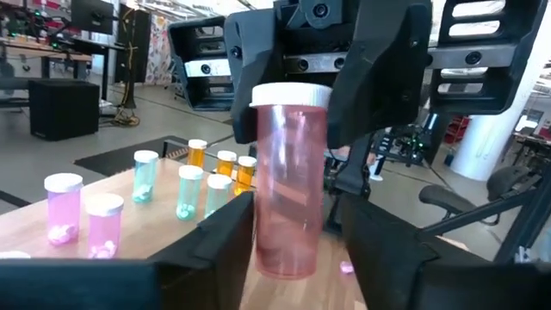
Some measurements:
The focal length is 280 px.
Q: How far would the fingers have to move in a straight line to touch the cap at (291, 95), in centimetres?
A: 4.3 centimetres
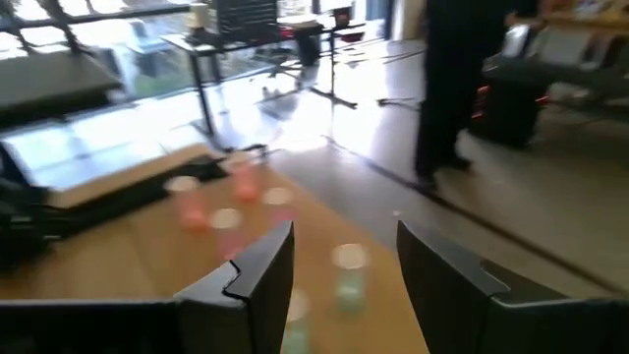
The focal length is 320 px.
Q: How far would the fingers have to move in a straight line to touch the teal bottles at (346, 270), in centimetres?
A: 14.6 centimetres
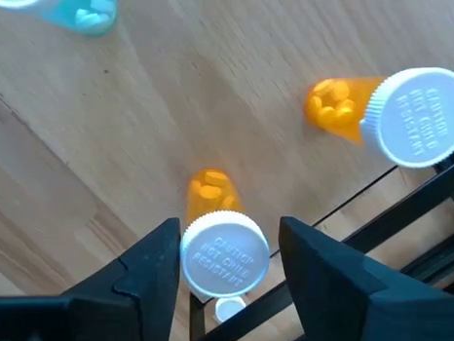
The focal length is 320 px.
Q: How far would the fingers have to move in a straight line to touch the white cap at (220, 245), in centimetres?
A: 2.1 centimetres
